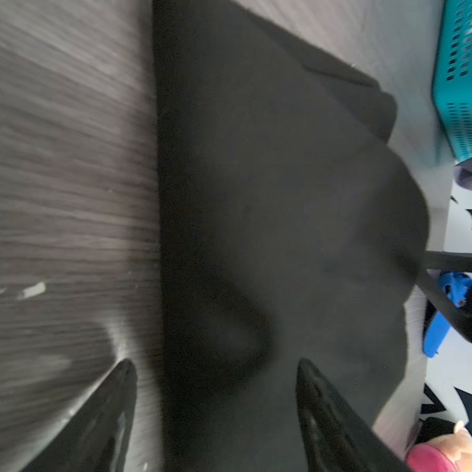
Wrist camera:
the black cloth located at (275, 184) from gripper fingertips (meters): 0.072
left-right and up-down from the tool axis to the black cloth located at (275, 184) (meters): right 0.026 and up 0.056
